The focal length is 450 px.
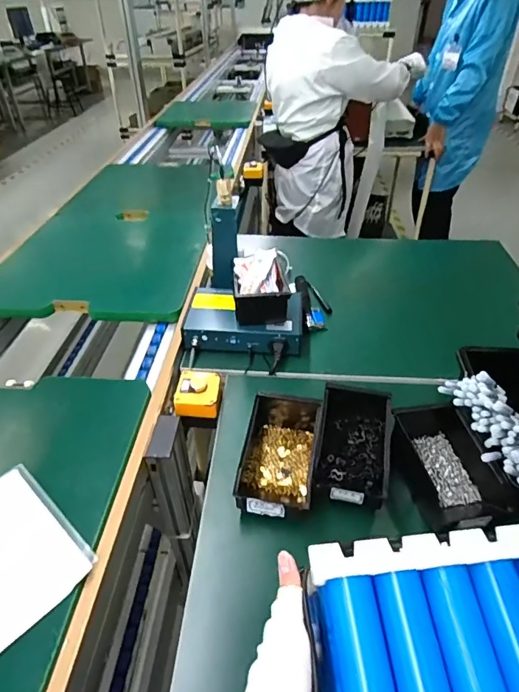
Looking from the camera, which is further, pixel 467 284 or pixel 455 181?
pixel 455 181

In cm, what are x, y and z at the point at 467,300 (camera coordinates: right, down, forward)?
(55.4, -12.1, 119.7)

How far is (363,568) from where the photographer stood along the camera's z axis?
376 mm

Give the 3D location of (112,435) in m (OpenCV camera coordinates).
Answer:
(-0.228, 0.139, 0.695)

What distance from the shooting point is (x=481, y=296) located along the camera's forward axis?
3.853 feet

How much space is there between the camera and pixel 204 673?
50.8cm

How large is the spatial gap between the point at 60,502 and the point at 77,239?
0.94 meters

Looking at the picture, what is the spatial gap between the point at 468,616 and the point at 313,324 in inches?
24.48

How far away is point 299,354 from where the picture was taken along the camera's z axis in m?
0.86

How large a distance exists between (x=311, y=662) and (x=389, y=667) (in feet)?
0.20

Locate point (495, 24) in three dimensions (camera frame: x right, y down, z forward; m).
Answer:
(0.848, -1.156, 1.614)

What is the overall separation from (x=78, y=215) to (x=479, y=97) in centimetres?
160.1

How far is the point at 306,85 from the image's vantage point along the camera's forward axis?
141.8 centimetres

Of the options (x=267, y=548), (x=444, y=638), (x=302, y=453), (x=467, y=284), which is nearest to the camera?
(x=444, y=638)

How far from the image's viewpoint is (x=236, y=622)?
549 mm

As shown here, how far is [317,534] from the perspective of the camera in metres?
0.61

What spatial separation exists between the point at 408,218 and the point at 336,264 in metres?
1.56

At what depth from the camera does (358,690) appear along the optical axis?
0.34 metres

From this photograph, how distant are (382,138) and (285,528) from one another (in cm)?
178.4

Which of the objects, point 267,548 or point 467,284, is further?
point 467,284

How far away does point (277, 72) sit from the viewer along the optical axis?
1.51 meters

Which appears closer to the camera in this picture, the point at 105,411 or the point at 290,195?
the point at 105,411

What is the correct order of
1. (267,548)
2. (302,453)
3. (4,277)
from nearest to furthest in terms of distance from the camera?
(267,548)
(302,453)
(4,277)
